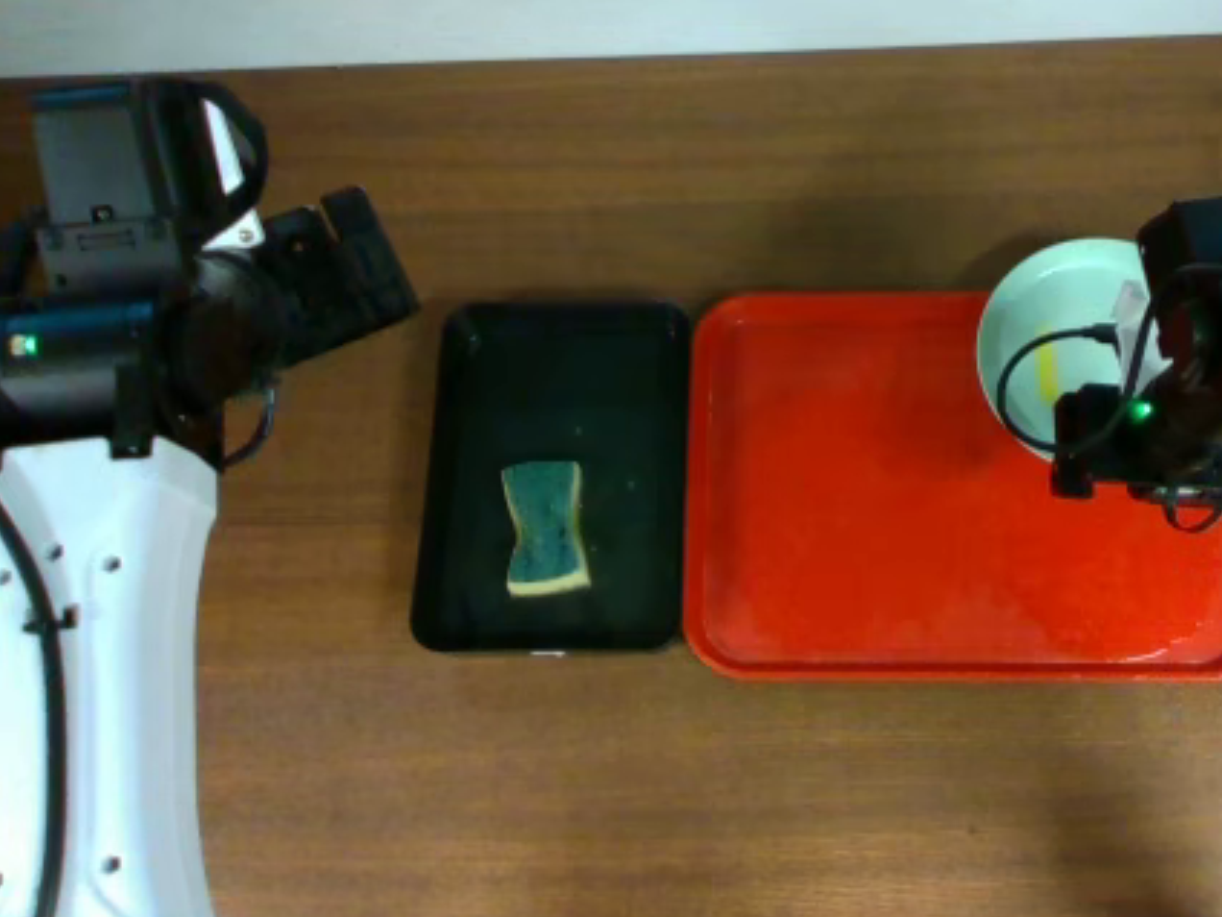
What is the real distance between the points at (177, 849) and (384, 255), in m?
0.310
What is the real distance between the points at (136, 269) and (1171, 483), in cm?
56.8
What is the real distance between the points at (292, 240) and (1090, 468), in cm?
46.0
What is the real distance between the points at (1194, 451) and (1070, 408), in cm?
9.5
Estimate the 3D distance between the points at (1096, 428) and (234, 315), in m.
0.499
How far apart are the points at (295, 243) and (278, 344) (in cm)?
5.6
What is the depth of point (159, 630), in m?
0.430
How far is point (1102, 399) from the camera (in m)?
0.809
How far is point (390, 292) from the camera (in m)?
0.641
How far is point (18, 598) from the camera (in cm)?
41.6
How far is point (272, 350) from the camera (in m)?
0.576
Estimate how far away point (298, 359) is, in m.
0.623
